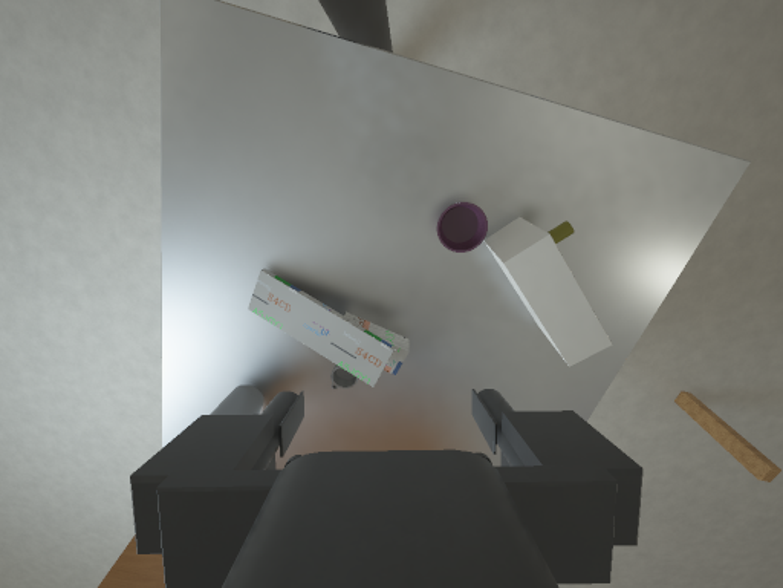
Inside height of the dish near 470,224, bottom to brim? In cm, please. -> 1.9 cm
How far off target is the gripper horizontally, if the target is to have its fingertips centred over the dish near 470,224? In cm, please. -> 7.8 cm
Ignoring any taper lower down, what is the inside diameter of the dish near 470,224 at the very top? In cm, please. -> 5.9 cm
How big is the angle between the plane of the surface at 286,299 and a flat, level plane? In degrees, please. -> 16°
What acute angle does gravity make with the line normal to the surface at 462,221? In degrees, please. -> 0°
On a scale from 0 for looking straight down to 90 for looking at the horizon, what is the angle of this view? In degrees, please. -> 23°
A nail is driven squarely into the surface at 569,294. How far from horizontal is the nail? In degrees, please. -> 90°
